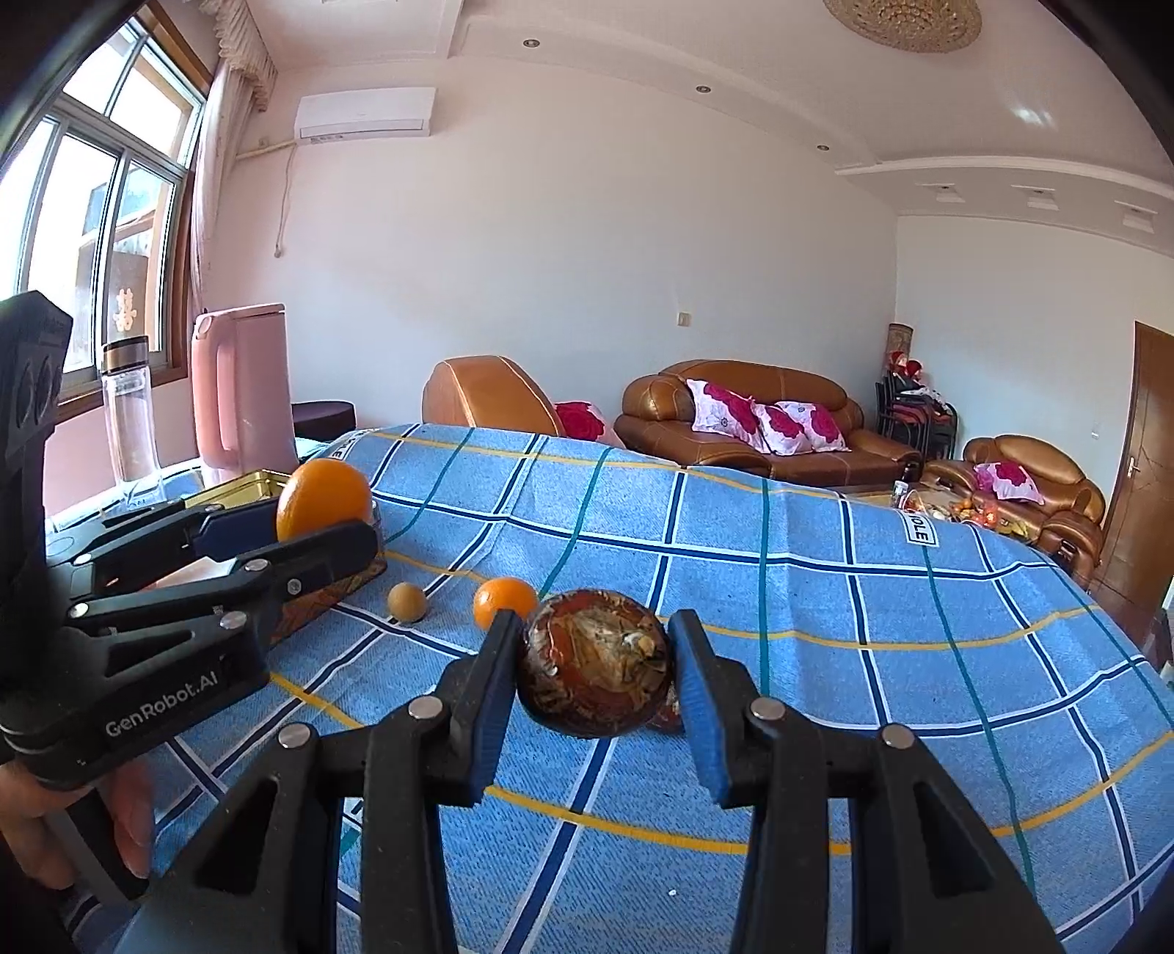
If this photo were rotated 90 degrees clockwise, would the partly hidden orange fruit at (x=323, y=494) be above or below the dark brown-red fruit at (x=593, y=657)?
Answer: Above
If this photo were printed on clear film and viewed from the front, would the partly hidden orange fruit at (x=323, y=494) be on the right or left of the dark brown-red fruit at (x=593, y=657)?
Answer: Left
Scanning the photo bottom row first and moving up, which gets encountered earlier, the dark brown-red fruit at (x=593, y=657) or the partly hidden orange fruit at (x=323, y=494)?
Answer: The dark brown-red fruit
